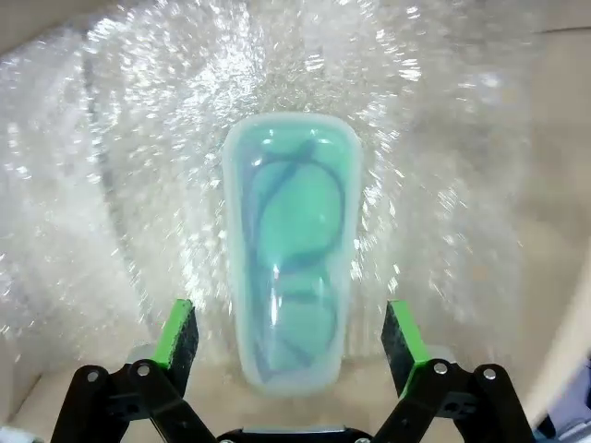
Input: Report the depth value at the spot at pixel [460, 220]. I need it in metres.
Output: Somewhere near 0.158 m.
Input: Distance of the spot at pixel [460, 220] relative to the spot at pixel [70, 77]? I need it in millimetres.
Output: approx 224 mm
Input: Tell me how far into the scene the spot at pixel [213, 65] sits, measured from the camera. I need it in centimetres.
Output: Looks like 14.5 cm.
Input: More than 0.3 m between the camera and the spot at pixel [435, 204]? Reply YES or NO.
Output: NO
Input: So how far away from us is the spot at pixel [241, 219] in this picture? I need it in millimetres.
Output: 151 mm, roughly.
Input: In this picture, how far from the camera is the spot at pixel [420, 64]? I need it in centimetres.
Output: The camera is 13.7 cm from the spot at pixel [420, 64].
